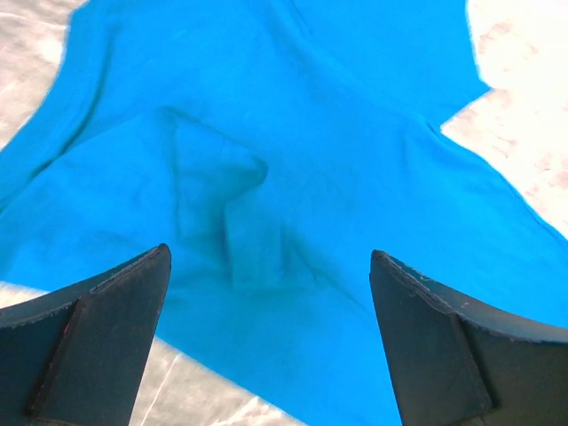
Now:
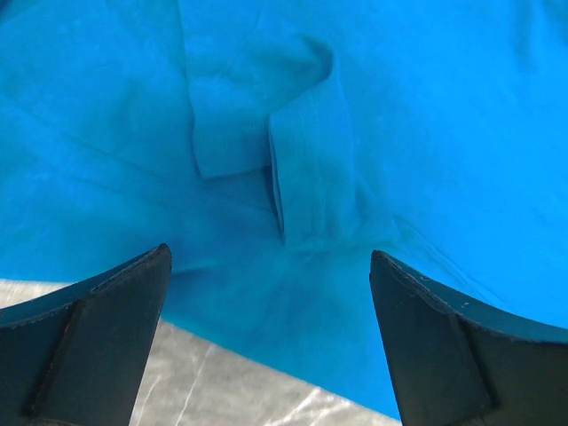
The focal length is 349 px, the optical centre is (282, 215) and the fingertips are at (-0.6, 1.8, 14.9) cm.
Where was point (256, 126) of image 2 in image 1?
[216, 208]
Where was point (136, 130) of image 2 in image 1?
[143, 205]
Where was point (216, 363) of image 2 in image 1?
[180, 368]
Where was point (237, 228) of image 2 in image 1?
[201, 271]
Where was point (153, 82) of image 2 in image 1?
[156, 179]
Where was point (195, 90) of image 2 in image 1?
[181, 184]
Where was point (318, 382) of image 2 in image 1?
[257, 391]
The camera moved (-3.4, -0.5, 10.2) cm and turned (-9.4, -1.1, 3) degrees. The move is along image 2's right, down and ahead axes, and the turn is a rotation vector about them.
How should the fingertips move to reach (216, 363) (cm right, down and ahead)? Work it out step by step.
Same point in image 1: (180, 368)
Lens distortion: small
Without the rotation = (180, 368) rotated by (9.4, 1.1, -3) degrees = (199, 308)
Shift in y = 308 − 363 = -55 px
Pixels from centre = 308 − 215 = 93 px
Depth = (focal length × move down − pixels from centre × move ahead) ÷ shift = (349 × (-0.5) − 93 × 10.2) ÷ (-55) = (-174.5 − 948.6) ÷ (-55) = -1123.1 ÷ (-55) = 20.4 cm
Right of the camera = (x − centre x) × depth ÷ focal length = (216 − 282) × 20.4 ÷ 349 = -3.9 cm
Down from the camera = (y − centre y) × depth ÷ focal length = (363 − 215) × 20.4 ÷ 349 = 8.7 cm
From the fingertips = (right, down, depth) − fingertips = (-3.9, 8.7, 20.4) − (-0.6, 1.8, 14.9) = (-3.3, 6.9, 5.5) cm
If I closed now, would that point be between the fingertips? no
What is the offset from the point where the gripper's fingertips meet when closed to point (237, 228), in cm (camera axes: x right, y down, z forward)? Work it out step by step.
Same point in image 1: (201, 271)
Lens distortion: small
Without the rotation = (201, 271) rotated by (9.4, 1.1, -3) degrees = (211, 217)
Shift in x = 211 − 237 = -26 px
Pixels from centre = 211 − 282 = -71 px
Depth = (focal length × move right − pixels from centre × move ahead) ÷ shift = (349 × (-3.4) − (-71) × 10.2) ÷ (-26) = (-1186.6 − (-724.2)) ÷ (-26) = -462.4 ÷ (-26) = 17.8 cm
Right of the camera = (x − centre x) × depth ÷ focal length = (237 − 282) × 17.8 ÷ 349 = -2.3 cm
Down from the camera = (y − centre y) × depth ÷ focal length = (228 − 215) × 17.8 ÷ 349 = 0.7 cm
From the fingertips = (right, down, depth) − fingertips = (-2.3, 0.7, 17.8) − (-0.6, 1.8, 14.9) = (-1.7, -1.1, 2.9) cm
If I closed now, would that point be between the fingertips? no
